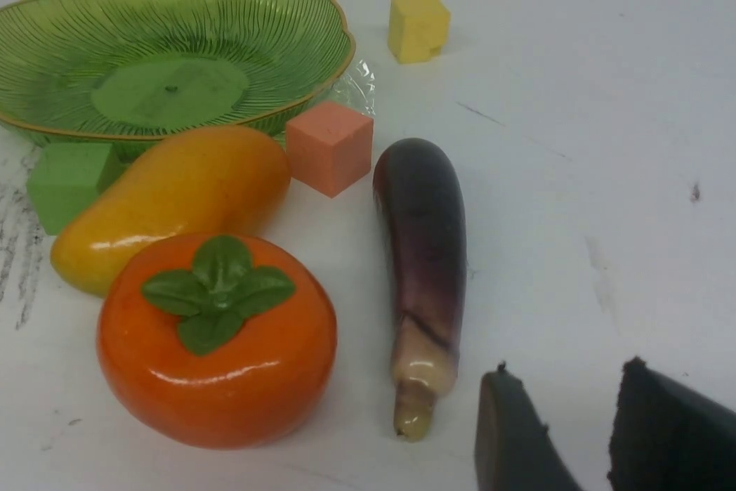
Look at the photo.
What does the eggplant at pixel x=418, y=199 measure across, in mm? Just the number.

31

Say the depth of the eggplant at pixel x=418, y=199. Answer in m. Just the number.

0.298

